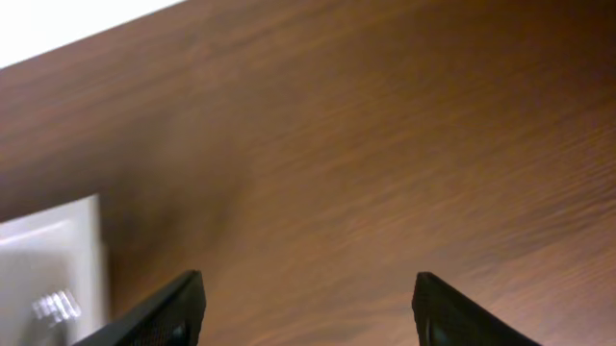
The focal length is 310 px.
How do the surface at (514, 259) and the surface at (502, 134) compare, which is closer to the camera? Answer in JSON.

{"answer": "surface at (514, 259)"}

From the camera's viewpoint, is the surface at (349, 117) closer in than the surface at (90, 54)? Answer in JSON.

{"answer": true}

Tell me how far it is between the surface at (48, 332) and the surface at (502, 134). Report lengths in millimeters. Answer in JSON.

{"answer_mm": 424}

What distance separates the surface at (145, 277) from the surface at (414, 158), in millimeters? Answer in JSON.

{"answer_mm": 259}

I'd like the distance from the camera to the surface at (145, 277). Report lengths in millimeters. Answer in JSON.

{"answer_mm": 265}

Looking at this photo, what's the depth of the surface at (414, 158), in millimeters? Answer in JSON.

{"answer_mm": 287}

